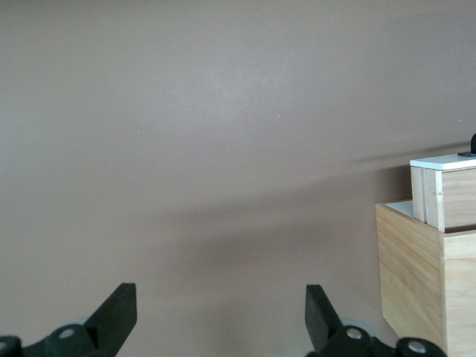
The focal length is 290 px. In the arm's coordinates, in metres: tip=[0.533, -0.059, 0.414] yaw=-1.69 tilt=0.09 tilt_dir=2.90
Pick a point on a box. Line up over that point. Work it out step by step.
Box: pixel (424, 282)
Where the gripper would land: (237, 175)
Gap right in the picture ≈ 0.289 m
Gap up in the picture ≈ -0.150 m
Picture right, in the arm's axes = (cos(yaw), sin(yaw)) = (cos(-1.69), sin(-1.69)) = (-0.119, -0.993)
Picture up, in the arm's axes = (-sin(yaw), cos(yaw)) = (0.993, -0.119)
Move = gap right × picture right + gap up × picture up = 0.289 × (-0.119, -0.993) + (-0.150) × (0.993, -0.119) = (-0.183, -0.269) m
Target = tip + move = (0.533, -0.059) + (-0.183, -0.269) = (0.350, -0.328) m
Distance to move = √((-0.183)² + (-0.269)²) = 0.325 m
Lined up before moving (within 0.02 m)? 0.325 ≥ 0.02, so no
